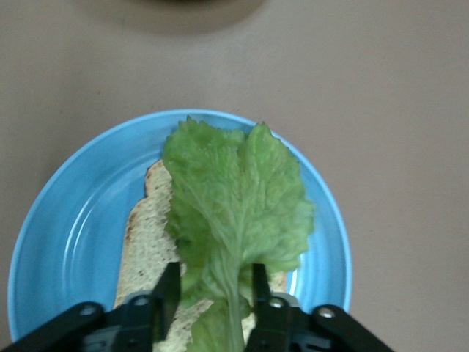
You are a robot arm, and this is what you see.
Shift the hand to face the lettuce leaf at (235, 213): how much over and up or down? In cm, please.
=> Right 1.0 centimetres and up 4.4 centimetres
